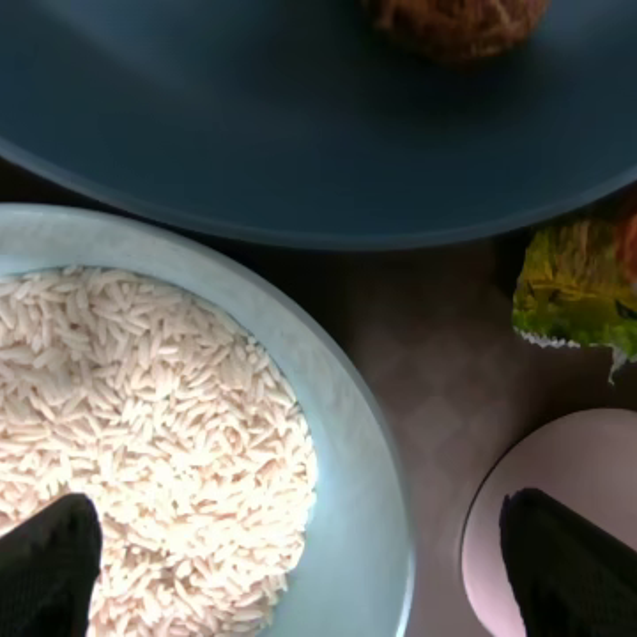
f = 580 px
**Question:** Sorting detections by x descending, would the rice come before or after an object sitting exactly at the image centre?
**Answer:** after

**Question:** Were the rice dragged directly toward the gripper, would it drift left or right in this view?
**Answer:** right

